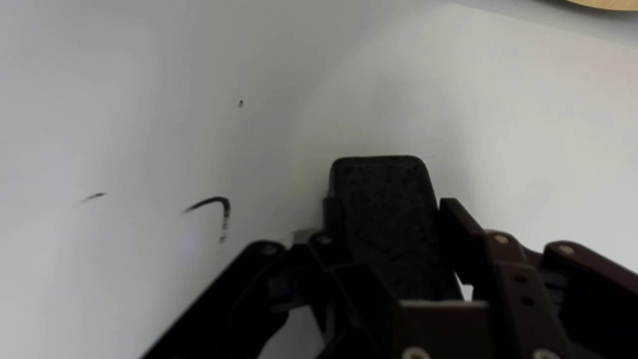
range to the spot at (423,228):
6 in.
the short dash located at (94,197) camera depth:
7 in.
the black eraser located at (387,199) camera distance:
7 in.
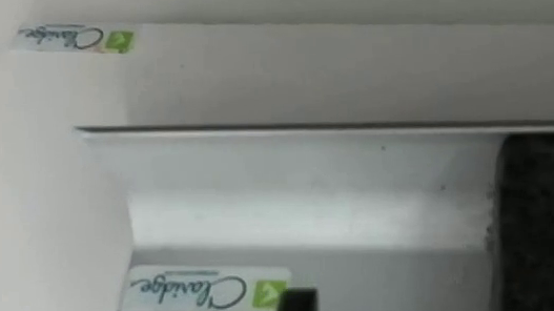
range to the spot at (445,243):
9 in.
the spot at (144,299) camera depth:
9 in.
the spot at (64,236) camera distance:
10 in.
